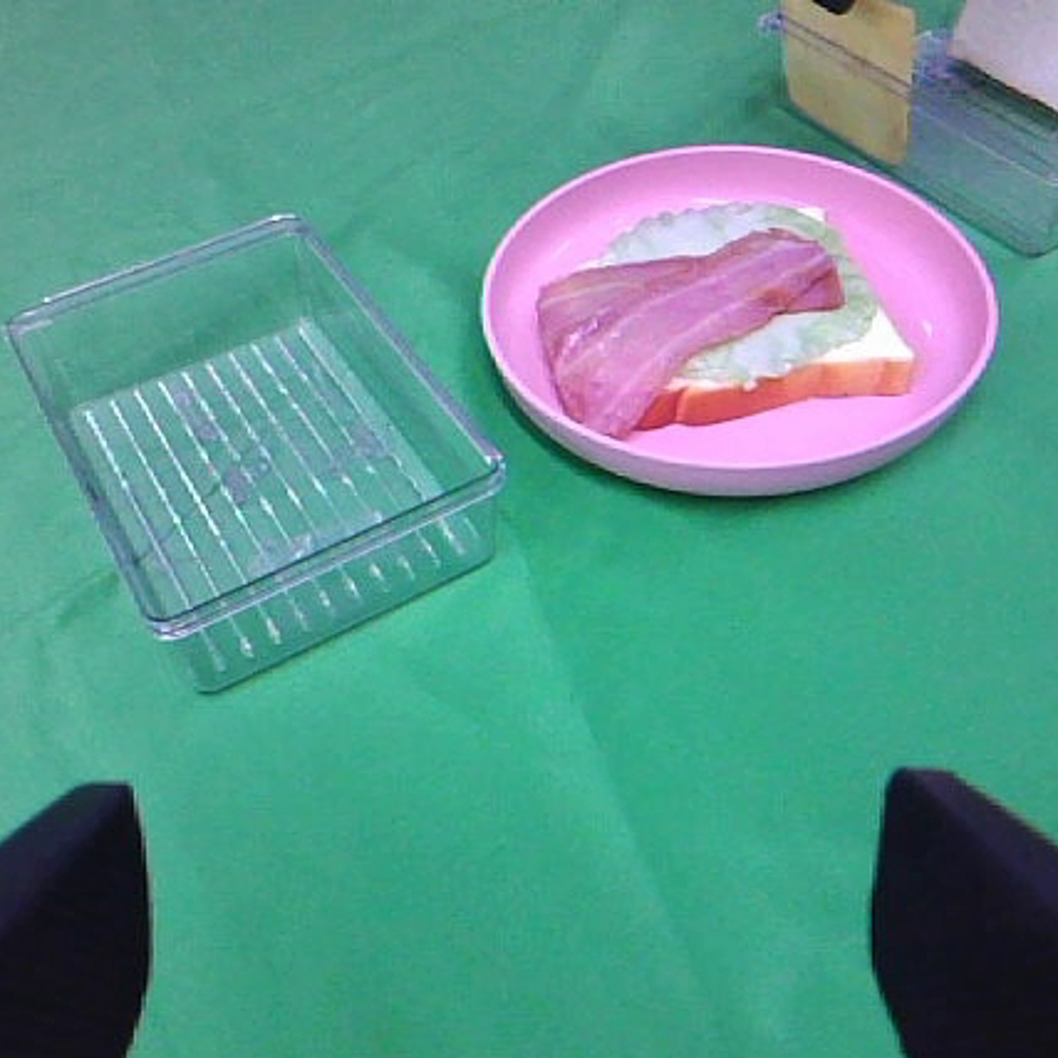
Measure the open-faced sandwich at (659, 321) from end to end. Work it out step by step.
True size ≈ 13.9 cm
Endpoints: (544, 340), (872, 289)
Size in pixels = sqrt((872 - 544)^2 + (340 - 289)^2) = 332 px
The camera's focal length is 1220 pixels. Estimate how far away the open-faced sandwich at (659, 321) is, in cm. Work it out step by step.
Depth = focal length * true size / size in pixels = 1220 * 13.9 / 332 = 51.1 cm
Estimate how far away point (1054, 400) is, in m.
0.502
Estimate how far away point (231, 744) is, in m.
0.417
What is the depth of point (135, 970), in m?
0.116
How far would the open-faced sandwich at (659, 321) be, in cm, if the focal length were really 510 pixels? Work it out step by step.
Depth = focal length * true size / size in pixels = 510 * 13.9 / 332 = 21.4 cm
